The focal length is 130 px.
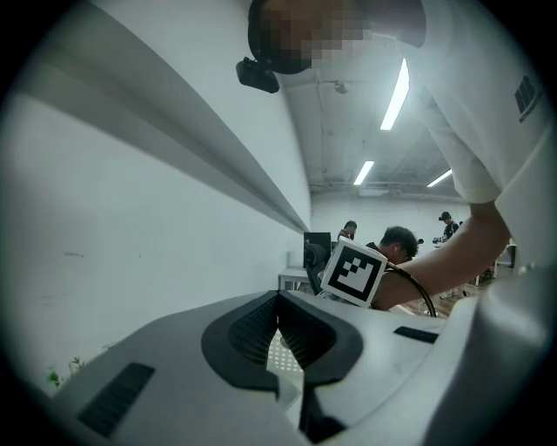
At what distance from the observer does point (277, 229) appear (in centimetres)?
145.7

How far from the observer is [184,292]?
15.21 inches

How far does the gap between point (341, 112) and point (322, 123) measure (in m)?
0.448

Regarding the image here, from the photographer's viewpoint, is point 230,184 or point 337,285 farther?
point 230,184

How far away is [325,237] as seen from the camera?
1.700 metres

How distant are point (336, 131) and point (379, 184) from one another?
2.945 m

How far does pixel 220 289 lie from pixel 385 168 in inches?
197.19

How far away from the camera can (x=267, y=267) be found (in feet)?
3.804

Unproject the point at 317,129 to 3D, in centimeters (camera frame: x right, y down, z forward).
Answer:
(86.0, -209.2, 244.1)

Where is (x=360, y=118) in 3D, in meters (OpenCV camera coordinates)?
(1.670, -2.142, 1.961)

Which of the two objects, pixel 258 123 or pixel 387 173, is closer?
pixel 258 123

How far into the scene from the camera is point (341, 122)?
2.161 m

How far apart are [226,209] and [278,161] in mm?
620

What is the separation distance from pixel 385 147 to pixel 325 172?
76.67 inches

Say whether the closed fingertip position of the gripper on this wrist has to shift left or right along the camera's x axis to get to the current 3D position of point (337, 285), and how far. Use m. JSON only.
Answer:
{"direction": "right", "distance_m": 0.063}

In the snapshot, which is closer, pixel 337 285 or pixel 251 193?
pixel 337 285

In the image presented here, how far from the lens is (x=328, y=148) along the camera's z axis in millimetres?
2987

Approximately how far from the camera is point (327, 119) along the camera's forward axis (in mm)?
2165

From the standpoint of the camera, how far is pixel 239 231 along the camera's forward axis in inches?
30.34

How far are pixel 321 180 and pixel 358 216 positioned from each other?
1.902 meters

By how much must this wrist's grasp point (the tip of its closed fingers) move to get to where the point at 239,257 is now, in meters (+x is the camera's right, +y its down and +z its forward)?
(-0.234, 0.139, 0.645)

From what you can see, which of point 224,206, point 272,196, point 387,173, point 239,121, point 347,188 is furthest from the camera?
point 347,188

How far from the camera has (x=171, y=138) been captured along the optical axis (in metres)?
0.334

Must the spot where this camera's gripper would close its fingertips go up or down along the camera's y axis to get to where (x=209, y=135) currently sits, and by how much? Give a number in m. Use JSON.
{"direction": "up", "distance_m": 0.423}

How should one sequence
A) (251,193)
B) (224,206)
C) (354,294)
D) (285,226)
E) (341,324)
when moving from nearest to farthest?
(341,324), (354,294), (224,206), (251,193), (285,226)

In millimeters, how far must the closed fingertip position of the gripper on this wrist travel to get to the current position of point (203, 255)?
504

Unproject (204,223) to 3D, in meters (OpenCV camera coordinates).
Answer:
(-0.309, -0.007, 0.511)
